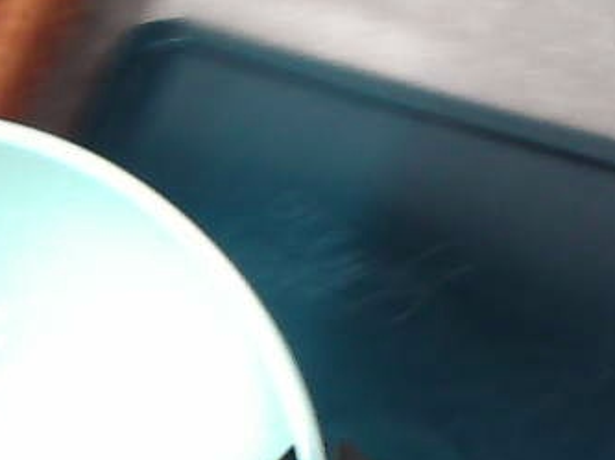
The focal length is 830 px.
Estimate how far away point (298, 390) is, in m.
0.113
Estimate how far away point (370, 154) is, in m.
0.337
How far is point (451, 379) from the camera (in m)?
0.308
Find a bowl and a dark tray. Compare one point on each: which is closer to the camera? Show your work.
Bowl: pixel (4, 387), depth ~ 17.6 cm
Dark tray: pixel (497, 289), depth ~ 31.3 cm
Depths: 17.6 < 31.3
Answer: bowl
